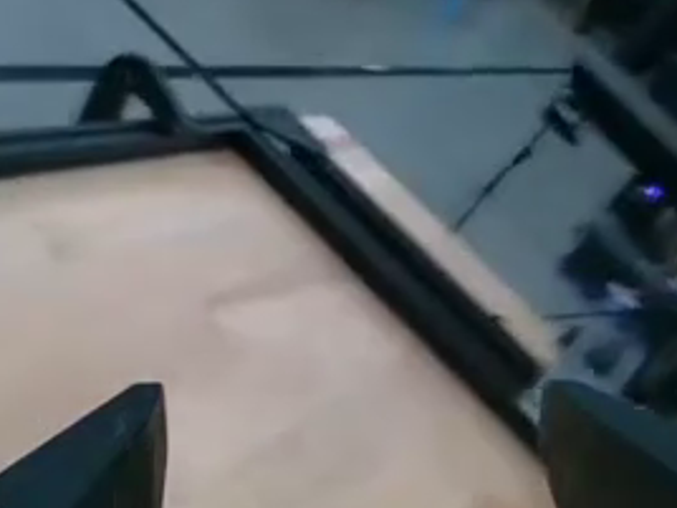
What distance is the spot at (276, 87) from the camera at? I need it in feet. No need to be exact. Roughly 10 ft
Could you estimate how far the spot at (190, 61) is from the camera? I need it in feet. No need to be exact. Roughly 9 ft
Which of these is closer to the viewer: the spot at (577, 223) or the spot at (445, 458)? The spot at (445, 458)
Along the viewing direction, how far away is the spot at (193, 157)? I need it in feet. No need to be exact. Roughly 2 ft
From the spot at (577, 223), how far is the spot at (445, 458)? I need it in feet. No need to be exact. Roughly 11 ft
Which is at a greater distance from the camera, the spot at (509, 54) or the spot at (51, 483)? The spot at (509, 54)
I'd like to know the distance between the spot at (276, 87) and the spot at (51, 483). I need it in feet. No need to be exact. Roughly 10 ft
